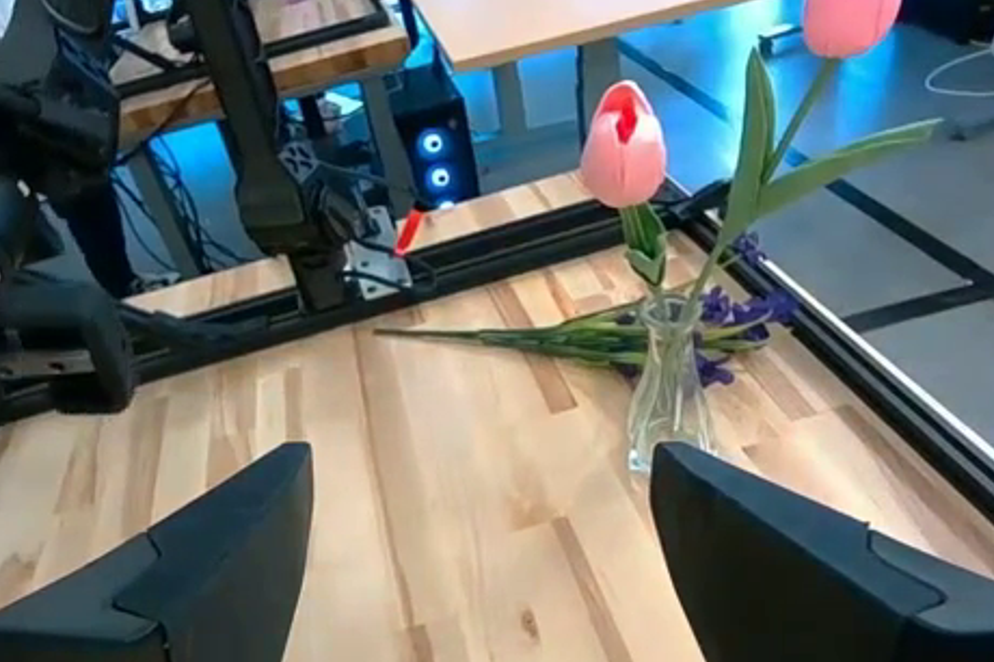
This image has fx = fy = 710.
Prompt: left or right for the green leaf at pixel column 813, row 174
Answer in a sentence.
Response: In the photo, the green leaf at pixel column 813, row 174 is found to the right of the gripper.

Prompt: How far in front of the tool tip does the green leaf at pixel column 813, row 174 sit along the tool axis, ignoring sideways offset? Answer in a sentence.
Response: The forward distance from the fingertips along the gripper's pointing direction to the green leaf at pixel column 813, row 174 is 0.228 m.

